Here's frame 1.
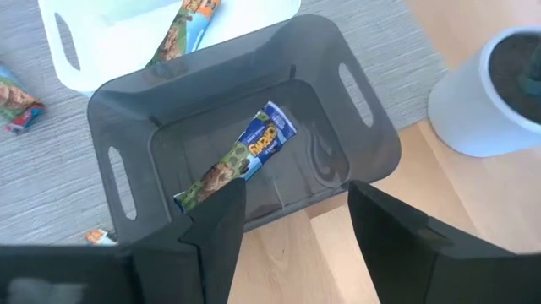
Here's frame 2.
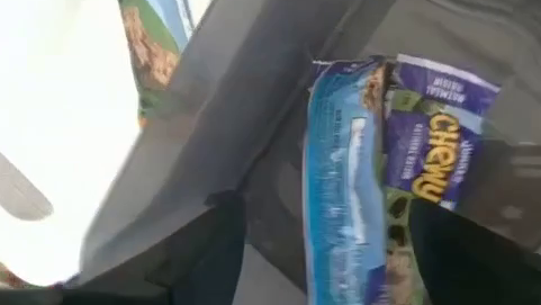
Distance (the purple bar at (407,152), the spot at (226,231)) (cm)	7.7
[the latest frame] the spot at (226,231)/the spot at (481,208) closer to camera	spot at (226,231)
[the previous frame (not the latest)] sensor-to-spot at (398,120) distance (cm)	27.6
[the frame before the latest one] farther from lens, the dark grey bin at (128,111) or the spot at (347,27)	spot at (347,27)
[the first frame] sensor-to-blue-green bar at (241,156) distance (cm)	23.6
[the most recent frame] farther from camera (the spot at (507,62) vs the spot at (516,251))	spot at (507,62)
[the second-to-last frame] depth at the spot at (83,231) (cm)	24.3
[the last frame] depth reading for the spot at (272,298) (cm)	17.0
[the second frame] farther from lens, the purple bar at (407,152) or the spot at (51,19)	spot at (51,19)
